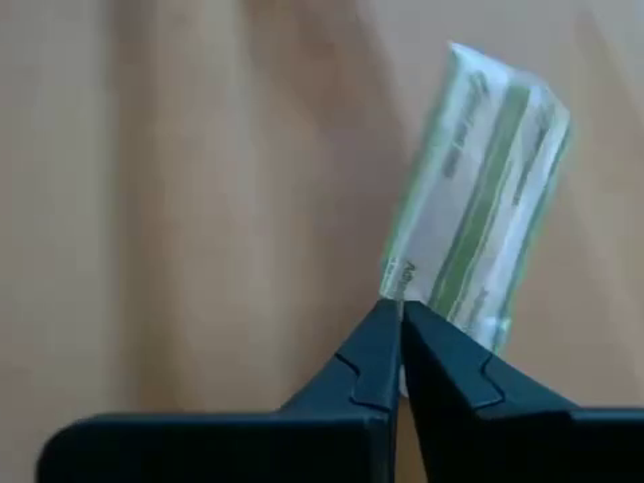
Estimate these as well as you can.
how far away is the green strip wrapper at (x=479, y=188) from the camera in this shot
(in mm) 117mm
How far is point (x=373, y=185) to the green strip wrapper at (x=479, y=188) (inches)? 1.2in
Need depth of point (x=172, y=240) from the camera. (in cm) 12.9cm
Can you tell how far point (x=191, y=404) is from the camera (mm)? 117mm
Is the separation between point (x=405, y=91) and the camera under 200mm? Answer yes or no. yes
